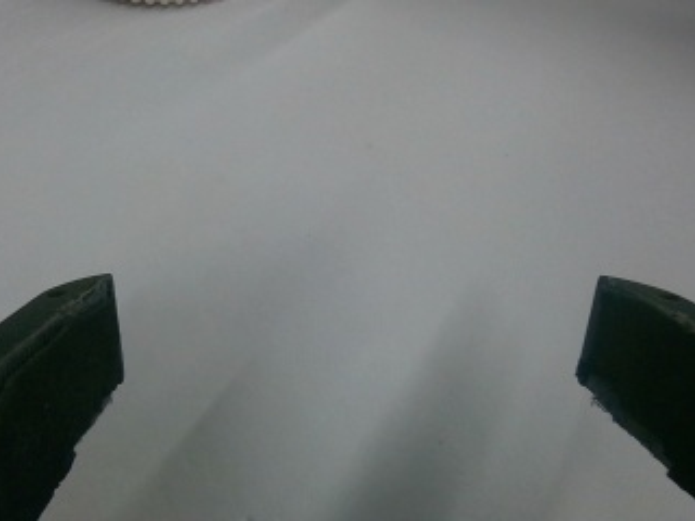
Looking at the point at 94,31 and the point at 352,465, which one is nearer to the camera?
the point at 352,465

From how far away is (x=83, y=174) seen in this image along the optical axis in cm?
16.1

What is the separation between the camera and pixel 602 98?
23.1 centimetres

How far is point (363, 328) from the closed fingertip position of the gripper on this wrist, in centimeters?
3.2

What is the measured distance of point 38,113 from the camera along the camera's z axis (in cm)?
17.5

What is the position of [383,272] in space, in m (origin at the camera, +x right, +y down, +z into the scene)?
(0.011, 0.004, 0.156)

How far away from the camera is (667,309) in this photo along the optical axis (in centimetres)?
7.7

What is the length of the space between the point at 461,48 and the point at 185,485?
0.751ft

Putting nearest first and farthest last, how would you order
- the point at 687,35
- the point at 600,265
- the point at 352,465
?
1. the point at 352,465
2. the point at 600,265
3. the point at 687,35

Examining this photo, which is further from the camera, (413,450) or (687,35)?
(687,35)

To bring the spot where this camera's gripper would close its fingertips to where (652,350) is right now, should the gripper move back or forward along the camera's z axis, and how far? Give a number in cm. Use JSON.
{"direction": "back", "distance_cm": 3.6}

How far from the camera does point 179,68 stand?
0.203 metres

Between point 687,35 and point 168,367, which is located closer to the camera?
point 168,367

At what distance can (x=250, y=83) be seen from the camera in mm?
204

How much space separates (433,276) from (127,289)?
0.319 ft

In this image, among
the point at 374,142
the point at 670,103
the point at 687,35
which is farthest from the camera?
the point at 687,35

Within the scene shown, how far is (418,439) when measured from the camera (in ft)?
0.415

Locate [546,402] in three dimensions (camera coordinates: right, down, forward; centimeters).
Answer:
(5.6, 4.0, 13.8)

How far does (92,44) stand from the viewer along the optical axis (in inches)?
8.09

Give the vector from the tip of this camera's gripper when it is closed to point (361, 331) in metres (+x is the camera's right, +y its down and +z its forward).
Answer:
(0.004, 0.014, 0.029)

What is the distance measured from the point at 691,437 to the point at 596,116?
0.611 feet

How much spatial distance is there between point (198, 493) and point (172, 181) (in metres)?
0.105

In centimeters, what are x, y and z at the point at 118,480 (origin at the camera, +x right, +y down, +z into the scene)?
(-5.6, 5.3, 10.9)

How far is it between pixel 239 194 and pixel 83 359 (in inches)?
4.02

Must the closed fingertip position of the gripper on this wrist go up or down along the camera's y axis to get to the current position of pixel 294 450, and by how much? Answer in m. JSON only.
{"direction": "down", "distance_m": 0.041}

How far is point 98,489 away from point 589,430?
0.129 m

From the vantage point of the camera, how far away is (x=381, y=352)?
13.9 cm
